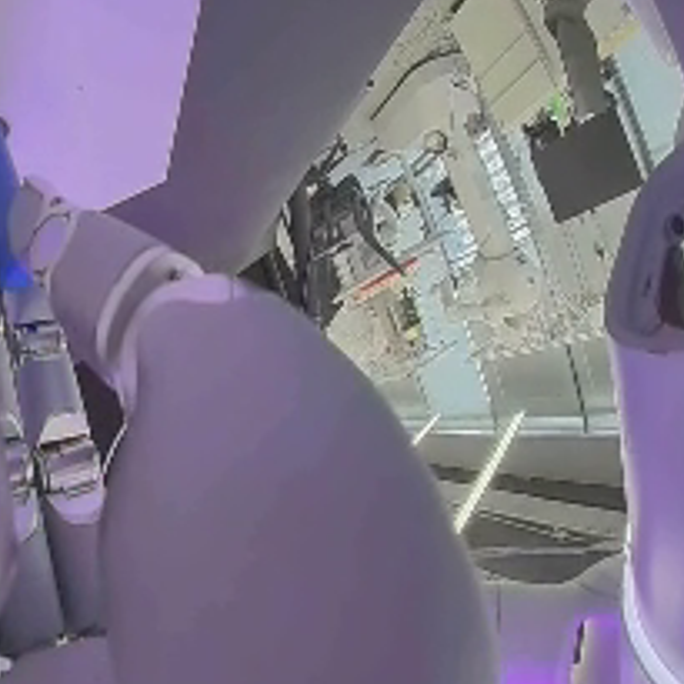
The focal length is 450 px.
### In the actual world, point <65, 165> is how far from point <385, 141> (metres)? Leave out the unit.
2.851

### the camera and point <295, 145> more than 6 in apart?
yes

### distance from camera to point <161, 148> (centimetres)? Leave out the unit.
20.4

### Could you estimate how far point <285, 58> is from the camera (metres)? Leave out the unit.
0.207

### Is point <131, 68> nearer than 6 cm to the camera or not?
no

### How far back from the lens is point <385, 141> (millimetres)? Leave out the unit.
2820

